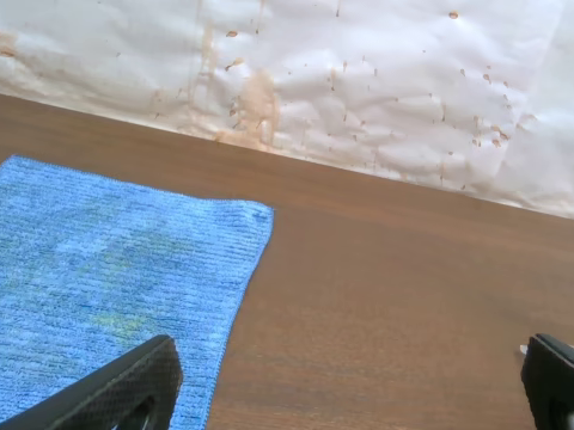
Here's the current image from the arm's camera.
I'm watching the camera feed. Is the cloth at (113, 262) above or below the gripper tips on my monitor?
The cloth at (113, 262) appears above the gripper tips in the camera image.
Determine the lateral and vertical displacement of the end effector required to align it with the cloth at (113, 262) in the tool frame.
It's 21 cm to the left and 11 cm down in the gripper's frame.
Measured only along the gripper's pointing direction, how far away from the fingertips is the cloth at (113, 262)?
Roughly 19 cm.
